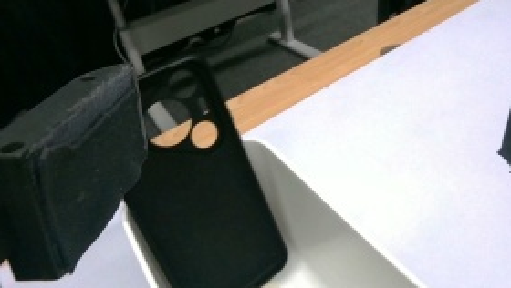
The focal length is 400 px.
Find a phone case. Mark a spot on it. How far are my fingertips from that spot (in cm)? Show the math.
Where the fingertips would meet: pixel (312, 81), depth ≈ 10.8 cm
Phone case: pixel (199, 212), depth ≈ 25.1 cm
Ahead = object depth − fingertip depth = 25.1 − 10.8 = 14.3 cm
Right of the fingertips ≈ -6.5 cm
Down from the fingertips ≈ 7.7 cm
Straight-line distance = √(ahead² + right² + down²) = √(14.3² + (-6.5)² + 7.7²) = 17.5 cm
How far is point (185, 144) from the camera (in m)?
0.243
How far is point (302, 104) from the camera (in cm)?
46.1
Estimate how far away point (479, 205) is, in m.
0.315
